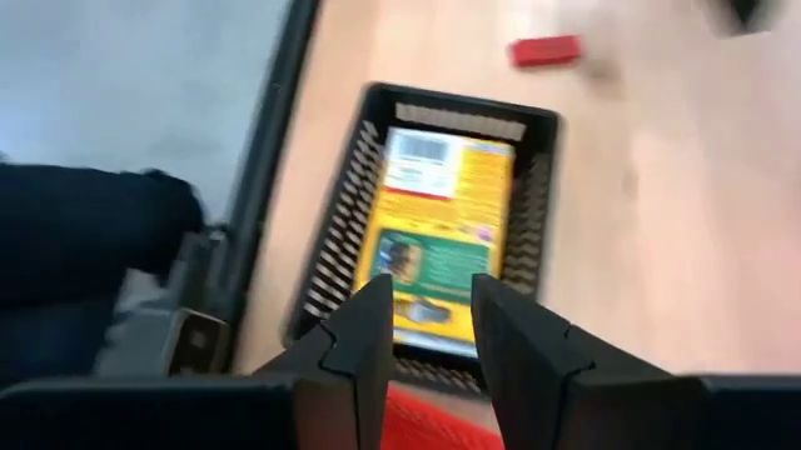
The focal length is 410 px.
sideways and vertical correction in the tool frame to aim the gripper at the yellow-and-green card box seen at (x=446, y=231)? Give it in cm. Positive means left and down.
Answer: -1.5, 2.6
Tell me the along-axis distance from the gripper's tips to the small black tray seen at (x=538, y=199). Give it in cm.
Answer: 11.0
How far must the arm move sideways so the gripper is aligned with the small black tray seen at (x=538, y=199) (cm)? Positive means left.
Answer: -6.3
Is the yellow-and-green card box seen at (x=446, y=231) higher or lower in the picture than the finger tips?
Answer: higher
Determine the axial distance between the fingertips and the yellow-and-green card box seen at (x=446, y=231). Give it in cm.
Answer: 10.8
